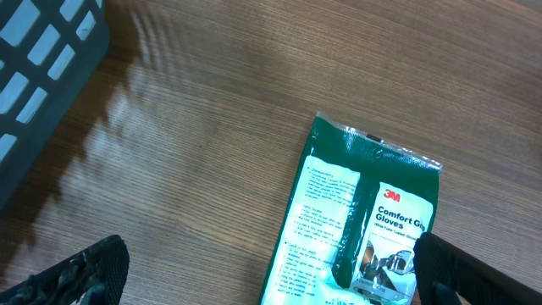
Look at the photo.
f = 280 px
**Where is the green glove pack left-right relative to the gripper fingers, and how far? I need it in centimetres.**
right 8 cm

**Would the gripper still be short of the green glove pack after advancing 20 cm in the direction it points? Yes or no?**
no

